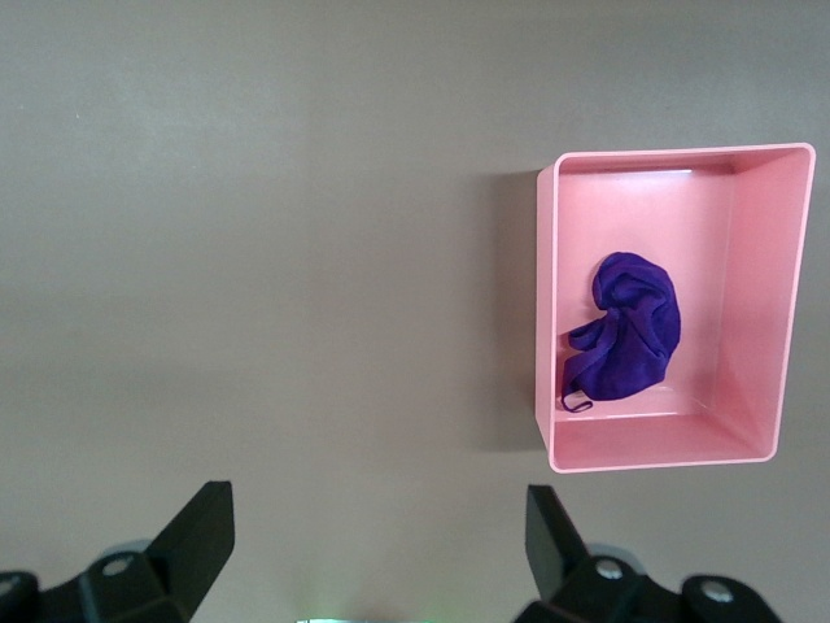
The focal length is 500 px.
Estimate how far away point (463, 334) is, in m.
0.589
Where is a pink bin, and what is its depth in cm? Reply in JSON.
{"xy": [716, 214], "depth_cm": 56.1}
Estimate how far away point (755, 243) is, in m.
0.528
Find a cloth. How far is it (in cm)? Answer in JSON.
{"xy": [627, 347], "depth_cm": 54.2}
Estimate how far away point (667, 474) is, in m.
0.634
